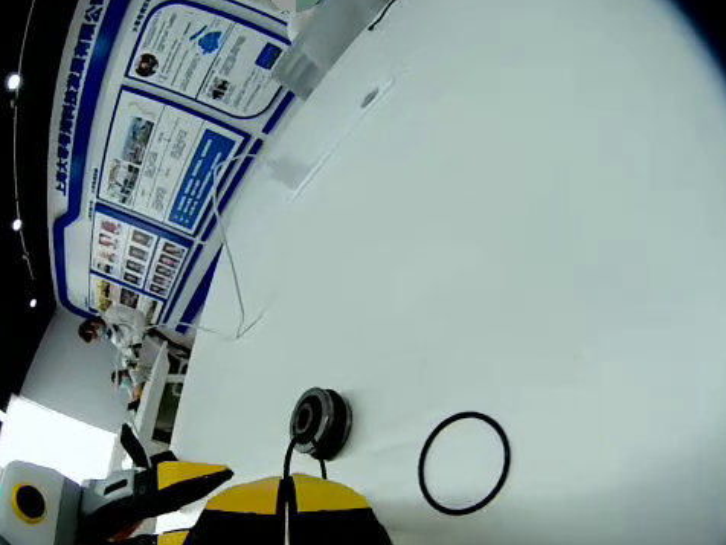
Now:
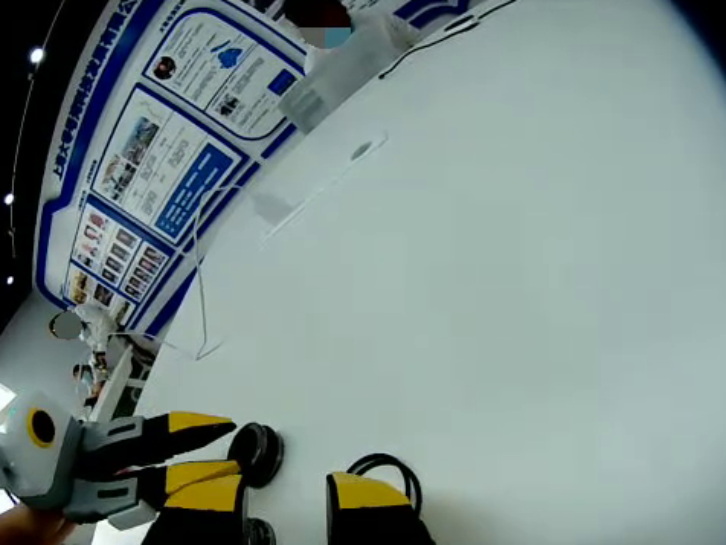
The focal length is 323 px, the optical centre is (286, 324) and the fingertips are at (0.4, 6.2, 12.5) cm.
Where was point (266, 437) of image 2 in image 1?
[331, 401]
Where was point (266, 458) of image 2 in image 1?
[334, 426]
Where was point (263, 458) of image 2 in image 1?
[331, 426]
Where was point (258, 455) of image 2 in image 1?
[325, 424]
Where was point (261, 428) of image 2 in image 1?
[324, 392]
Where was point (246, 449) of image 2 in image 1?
[310, 420]
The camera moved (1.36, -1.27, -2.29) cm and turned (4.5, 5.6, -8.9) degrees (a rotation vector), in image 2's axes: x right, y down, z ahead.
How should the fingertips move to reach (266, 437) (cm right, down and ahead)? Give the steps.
Same point in image 1: (331, 401)
Lens distortion: too large to triangulate
Depth ≈ 19.7 cm
Right of the camera ≈ -1.3 cm
Down from the camera ≈ 7.2 cm
From the fingertips = (right, down, depth) − fingertips = (-1.3, 7.2, 19.7) − (0.4, 6.2, 12.5) = (-1.7, 1.0, 7.2) cm
Between the fingers? no
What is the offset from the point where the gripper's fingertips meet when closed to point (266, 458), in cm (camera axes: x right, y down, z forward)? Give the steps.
Same point in image 1: (334, 426)
Lens distortion: too large to triangulate
Depth ≈ 19.1 cm
Right of the camera ≈ -1.3 cm
Down from the camera ≈ 8.4 cm
From the fingertips = (right, down, depth) − fingertips = (-1.3, 8.4, 19.1) − (0.4, 6.2, 12.5) = (-1.7, 2.2, 6.6) cm
Between the fingers? no
